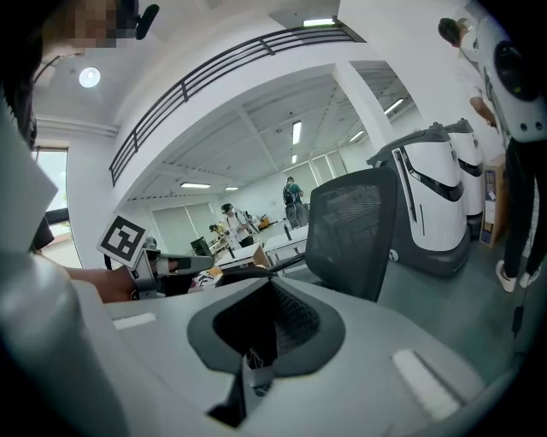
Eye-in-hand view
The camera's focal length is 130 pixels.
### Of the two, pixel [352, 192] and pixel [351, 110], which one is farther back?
pixel [351, 110]

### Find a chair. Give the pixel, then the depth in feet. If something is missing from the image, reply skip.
[350, 226], 1.2 ft

